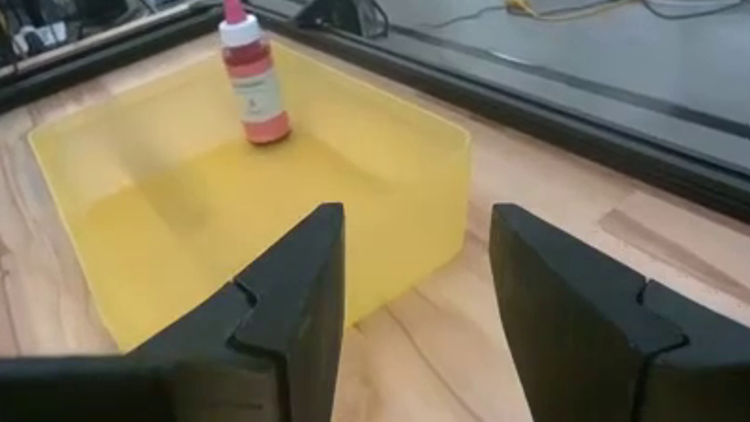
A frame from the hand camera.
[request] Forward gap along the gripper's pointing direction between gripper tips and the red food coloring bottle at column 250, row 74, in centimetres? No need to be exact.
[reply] The red food coloring bottle at column 250, row 74 is 32 cm ahead.
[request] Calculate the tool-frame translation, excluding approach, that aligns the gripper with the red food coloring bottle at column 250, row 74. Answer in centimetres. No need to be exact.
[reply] To line the gripper up with the red food coloring bottle at column 250, row 74 in its own frame, it should move 9 cm to the left and 7 cm down.
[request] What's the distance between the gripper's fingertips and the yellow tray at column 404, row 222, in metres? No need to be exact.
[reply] It measures 0.18 m.
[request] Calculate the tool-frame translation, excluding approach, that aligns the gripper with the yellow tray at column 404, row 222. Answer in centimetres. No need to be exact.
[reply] To center the yellow tray at column 404, row 222 on the tool axis, the gripper moves 1 cm to the right and 9 cm down.
